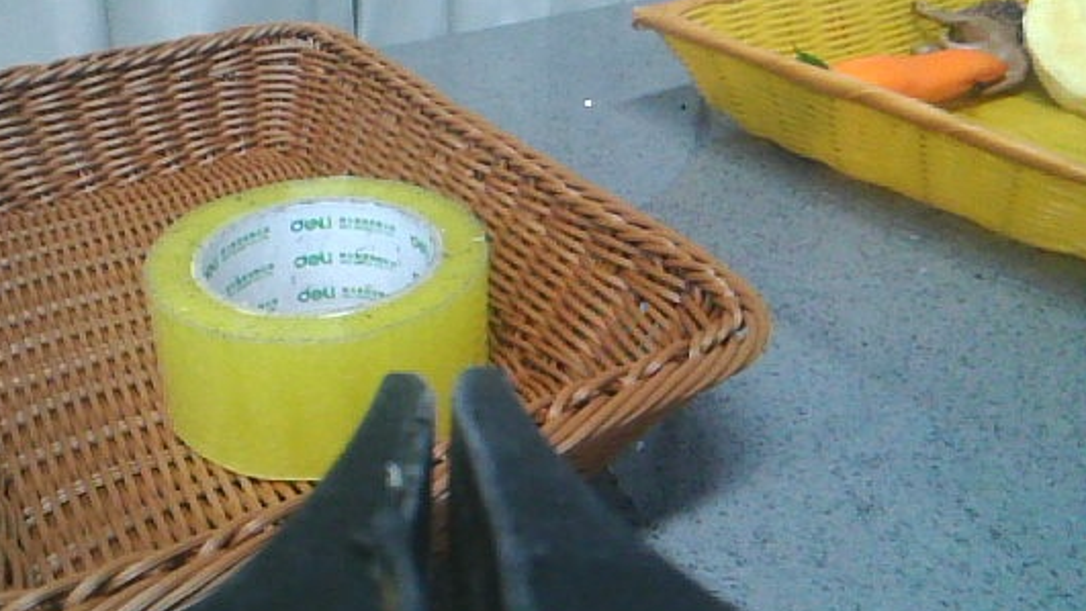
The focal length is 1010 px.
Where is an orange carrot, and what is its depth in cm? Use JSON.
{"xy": [933, 76], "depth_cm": 52.9}
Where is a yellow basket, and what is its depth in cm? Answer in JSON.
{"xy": [1001, 162], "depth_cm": 39.9}
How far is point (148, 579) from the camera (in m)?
0.201
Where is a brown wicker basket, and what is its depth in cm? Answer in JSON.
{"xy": [23, 511], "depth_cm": 29.5}
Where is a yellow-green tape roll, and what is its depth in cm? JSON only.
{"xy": [297, 291], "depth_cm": 36.4}
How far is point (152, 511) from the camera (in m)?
0.291
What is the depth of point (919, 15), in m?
0.634
